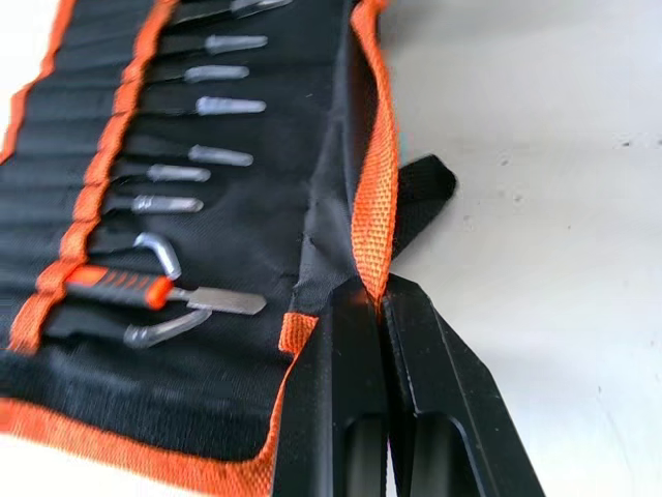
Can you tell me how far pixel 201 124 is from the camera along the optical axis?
157 mm

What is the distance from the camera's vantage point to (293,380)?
6.4 cm

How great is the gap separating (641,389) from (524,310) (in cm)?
3.0

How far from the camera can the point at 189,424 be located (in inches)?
4.24

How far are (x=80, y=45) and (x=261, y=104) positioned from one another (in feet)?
0.404

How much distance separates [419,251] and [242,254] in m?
0.055

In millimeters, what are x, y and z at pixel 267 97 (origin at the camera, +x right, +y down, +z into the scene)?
(-24, -56, 154)

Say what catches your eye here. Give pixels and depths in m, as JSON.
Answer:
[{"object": "tweezers", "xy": [207, 106], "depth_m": 0.159}]

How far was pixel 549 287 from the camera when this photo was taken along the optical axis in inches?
4.00

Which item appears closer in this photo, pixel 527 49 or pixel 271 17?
pixel 527 49

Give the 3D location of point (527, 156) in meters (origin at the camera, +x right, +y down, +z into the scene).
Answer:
(0.055, -0.025, 0.113)

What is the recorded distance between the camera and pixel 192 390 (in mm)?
112

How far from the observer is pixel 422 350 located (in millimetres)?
65

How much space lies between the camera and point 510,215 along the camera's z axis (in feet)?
0.358

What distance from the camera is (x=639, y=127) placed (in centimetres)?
10.7

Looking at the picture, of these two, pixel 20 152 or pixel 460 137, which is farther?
pixel 20 152

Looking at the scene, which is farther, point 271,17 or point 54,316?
point 271,17

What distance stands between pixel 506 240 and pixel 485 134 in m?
0.033
